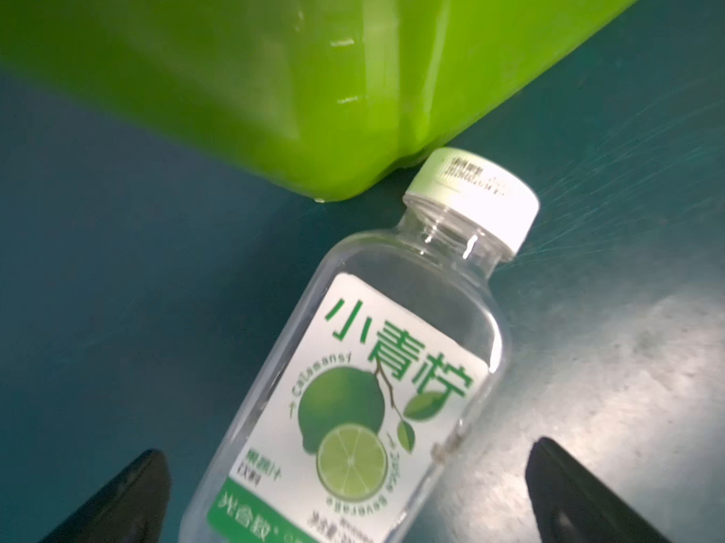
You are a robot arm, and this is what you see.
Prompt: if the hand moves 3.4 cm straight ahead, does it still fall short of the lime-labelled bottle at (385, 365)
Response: nope

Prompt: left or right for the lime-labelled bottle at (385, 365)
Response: right

